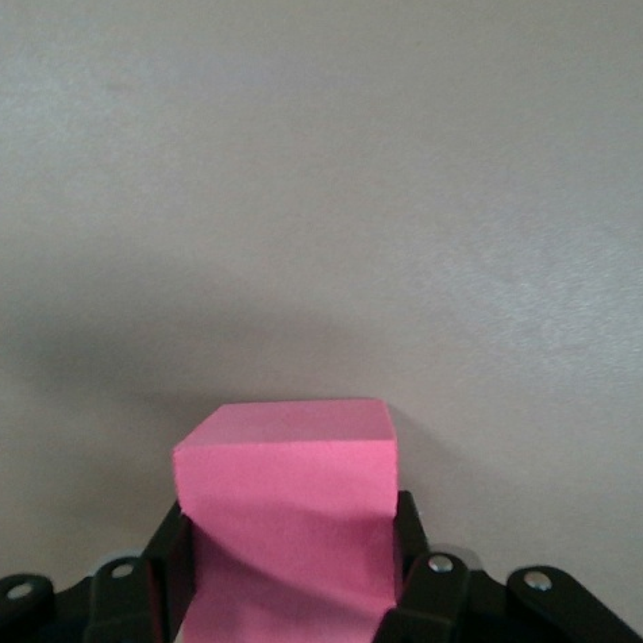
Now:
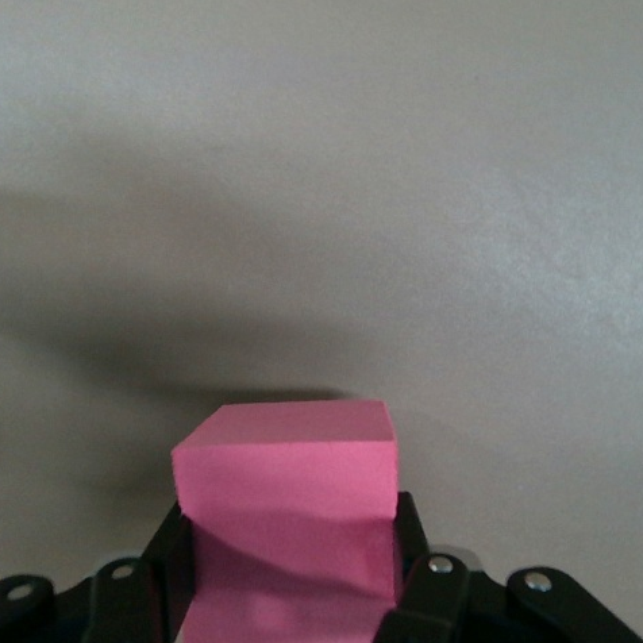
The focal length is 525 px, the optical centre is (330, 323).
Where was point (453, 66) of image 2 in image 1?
[395, 28]
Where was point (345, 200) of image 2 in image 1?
[257, 164]
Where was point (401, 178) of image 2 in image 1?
[324, 147]
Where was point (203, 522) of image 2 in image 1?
moved
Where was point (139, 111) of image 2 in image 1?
[31, 32]
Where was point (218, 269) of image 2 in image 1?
[102, 227]
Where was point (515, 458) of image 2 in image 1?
[418, 480]
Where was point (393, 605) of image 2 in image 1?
moved
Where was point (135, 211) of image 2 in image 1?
[13, 148]
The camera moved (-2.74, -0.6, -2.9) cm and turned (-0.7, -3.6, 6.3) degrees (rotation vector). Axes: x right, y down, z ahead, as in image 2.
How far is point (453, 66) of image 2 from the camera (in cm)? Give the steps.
Match in image 1: (395, 28)
Lens distortion: small
Corrected for the turn = (395, 28) rotated by (0.7, 3.6, -6.3) degrees = (396, 10)
Parallax in x = 396 - 453 = -57 px
Pixels from centre = 396 - 330 = 66 px
Depth = (focal length × move right - pixels from centre × move ahead) / parallax = (525 × (-2.74) - 66 × (-2.9)) / (-57) = (-1438.5 - (-191.4)) / (-57) = -1247.1 / (-57) = 21.9 cm
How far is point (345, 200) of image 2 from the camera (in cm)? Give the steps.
Match in image 1: (257, 164)
Lens distortion: small
Corrected for the turn = (257, 164) rotated by (0.7, 3.6, -6.3) degrees = (273, 165)
Parallax in x = 273 - 345 = -72 px
Pixels from centre = 273 - 330 = -57 px
Depth = (focal length × move right - pixels from centre × move ahead) / parallax = (525 × (-2.74) - (-57) × (-2.9)) / (-72) = (-1438.5 - 165.3) / (-72) = -1603.8 / (-72) = 22.3 cm
